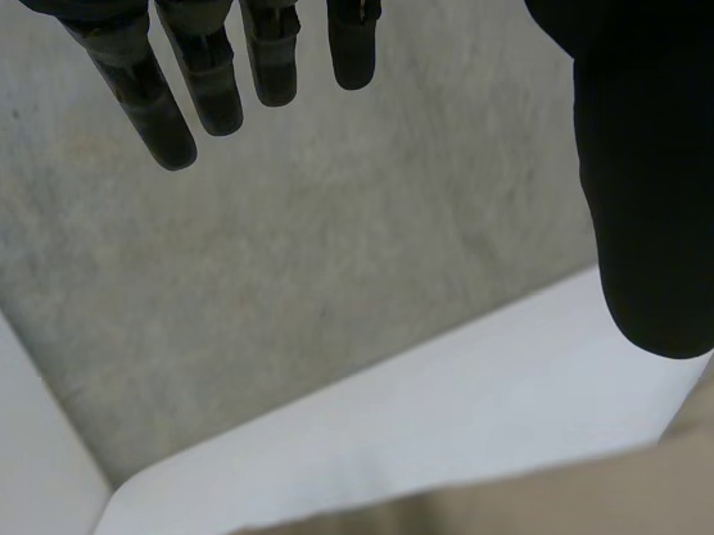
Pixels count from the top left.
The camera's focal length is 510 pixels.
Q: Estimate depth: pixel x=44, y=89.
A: Estimated at 594mm.
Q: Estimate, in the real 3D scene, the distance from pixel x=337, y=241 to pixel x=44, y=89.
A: Roughly 388mm.
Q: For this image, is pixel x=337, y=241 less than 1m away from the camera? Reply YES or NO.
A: YES
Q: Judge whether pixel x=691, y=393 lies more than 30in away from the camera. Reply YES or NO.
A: NO
